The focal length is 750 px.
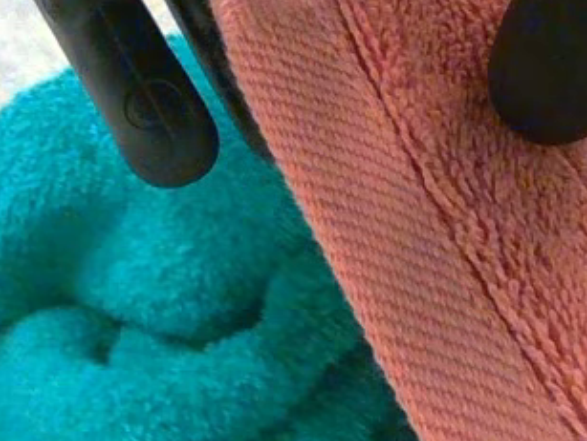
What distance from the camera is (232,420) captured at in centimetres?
16.0

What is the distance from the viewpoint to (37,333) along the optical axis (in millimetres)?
227

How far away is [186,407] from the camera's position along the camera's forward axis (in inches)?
6.32

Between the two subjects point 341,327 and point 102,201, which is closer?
point 341,327

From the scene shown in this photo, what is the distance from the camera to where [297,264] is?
0.165 metres

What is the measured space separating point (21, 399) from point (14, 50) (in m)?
0.434

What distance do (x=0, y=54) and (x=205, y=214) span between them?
1.513 feet

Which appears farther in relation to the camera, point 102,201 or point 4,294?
point 4,294

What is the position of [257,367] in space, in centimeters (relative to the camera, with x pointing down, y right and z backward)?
(3.0, -0.7, -15.9)

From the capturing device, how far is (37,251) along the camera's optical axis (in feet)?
0.746

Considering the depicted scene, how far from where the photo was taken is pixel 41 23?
0.576m

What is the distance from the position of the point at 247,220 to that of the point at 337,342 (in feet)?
0.116

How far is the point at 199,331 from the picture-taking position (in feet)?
0.610

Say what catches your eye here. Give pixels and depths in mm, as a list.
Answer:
- teal towel (138, 367): 172 mm

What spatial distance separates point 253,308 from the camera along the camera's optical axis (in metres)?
0.175

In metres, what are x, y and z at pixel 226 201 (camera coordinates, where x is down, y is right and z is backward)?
(-0.005, -0.015, -0.177)

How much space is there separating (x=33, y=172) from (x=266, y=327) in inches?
3.46
